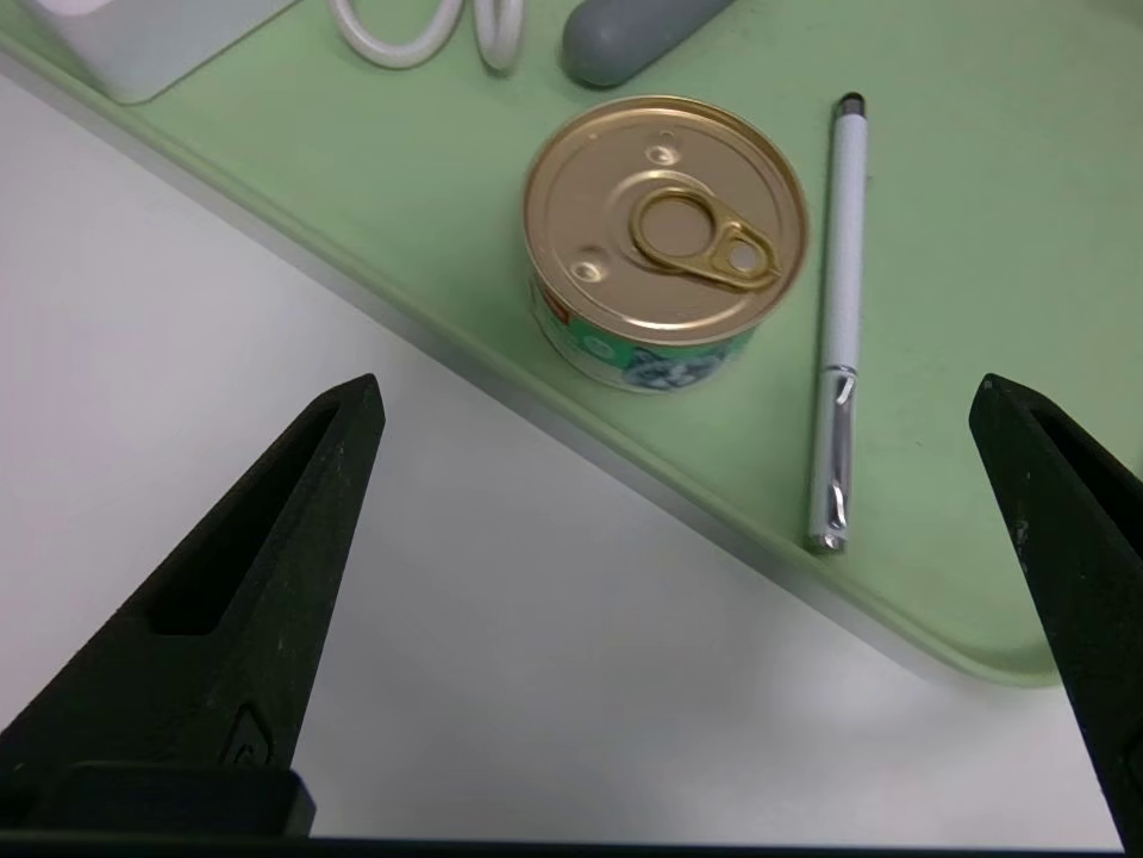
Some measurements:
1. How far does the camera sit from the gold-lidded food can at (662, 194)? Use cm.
17.9 cm.
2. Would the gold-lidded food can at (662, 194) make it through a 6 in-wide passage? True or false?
true
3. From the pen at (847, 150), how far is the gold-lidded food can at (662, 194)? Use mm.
Straight line: 76 mm.
